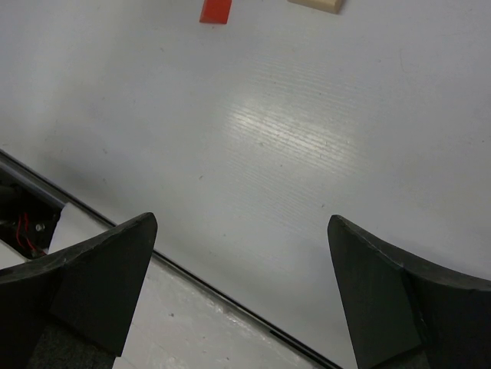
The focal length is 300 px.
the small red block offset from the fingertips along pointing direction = 0.29 m
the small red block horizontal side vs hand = left
